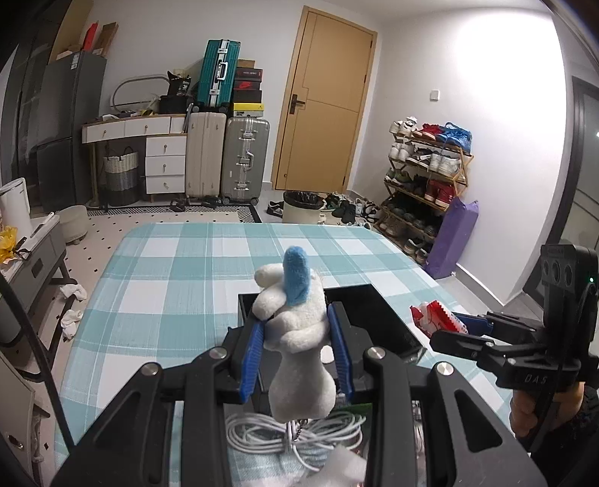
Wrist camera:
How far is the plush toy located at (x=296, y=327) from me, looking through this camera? ~0.3 feet
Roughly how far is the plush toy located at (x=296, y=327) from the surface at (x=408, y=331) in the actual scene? ~0.6 feet
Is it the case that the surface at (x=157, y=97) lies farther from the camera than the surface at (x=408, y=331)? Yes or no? yes
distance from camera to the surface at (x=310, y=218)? ~4.3 feet
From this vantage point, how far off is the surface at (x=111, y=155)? ~5.0 feet
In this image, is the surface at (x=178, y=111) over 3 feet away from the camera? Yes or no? yes
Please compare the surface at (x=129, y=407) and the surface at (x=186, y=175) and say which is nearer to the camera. the surface at (x=129, y=407)
